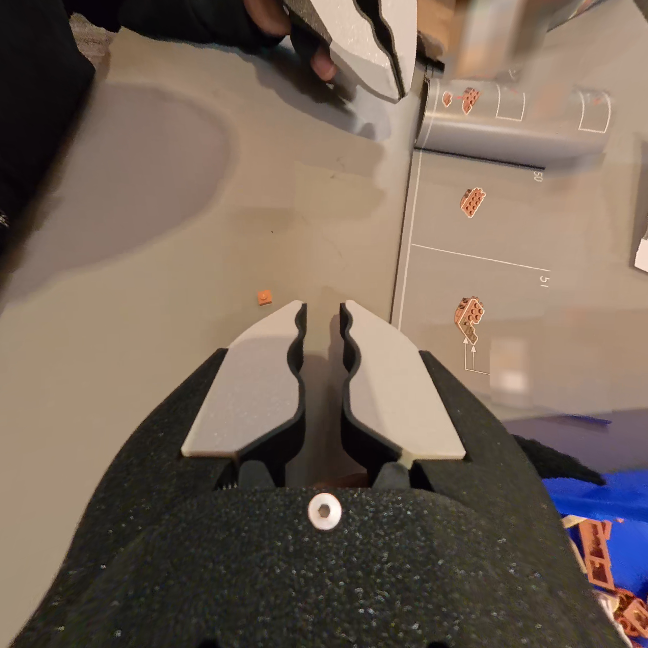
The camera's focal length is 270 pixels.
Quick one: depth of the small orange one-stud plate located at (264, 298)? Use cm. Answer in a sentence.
The distance from the camera to the small orange one-stud plate located at (264, 298) is 16.9 cm.
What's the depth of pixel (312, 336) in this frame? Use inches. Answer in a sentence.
In this image, the depth of pixel (312, 336) is roughly 6.5 in.
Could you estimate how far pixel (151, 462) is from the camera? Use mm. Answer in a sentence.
From the viewpoint of this photo, pixel (151, 462) is 60 mm away.
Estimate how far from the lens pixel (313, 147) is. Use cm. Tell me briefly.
In camera coordinates, pixel (313, 147) has a depth of 22.3 cm.
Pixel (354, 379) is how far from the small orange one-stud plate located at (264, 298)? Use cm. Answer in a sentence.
The estimated distance from pixel (354, 379) to the small orange one-stud plate located at (264, 298) is 10.3 cm.
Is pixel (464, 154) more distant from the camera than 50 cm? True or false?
False
